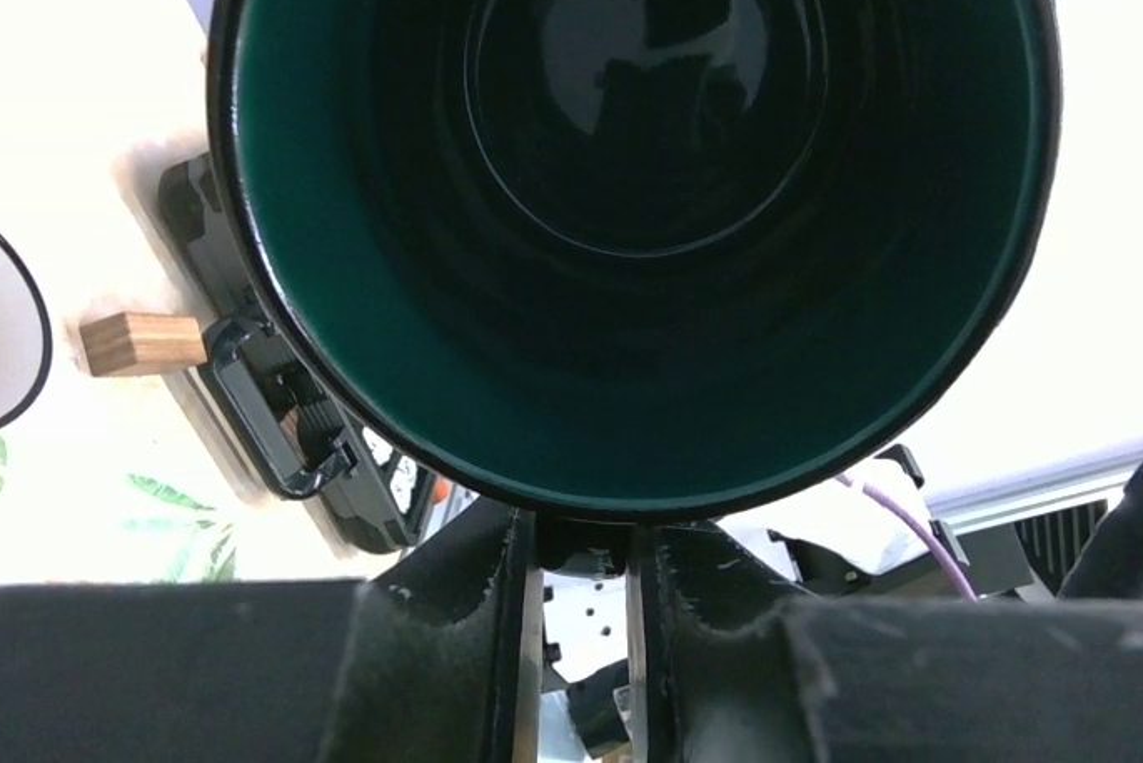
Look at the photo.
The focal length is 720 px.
Query: Which direction in the image, down or up, should the wooden block at (139, 344) be moved toward the dark green mug?
Result: up
Query: The wooden block at (139, 344) is where the dark green mug has to end up. Which way does it move, left or right?
Result: left
Query: Suppose the dark green mug doesn't move. Would the wooden block at (139, 344) have to travel farther from the camera or closer to the camera to reach it?
Result: closer
Query: With the gripper camera view in mind, would the wooden block at (139, 344) be wider than 5 cm?
Result: No.
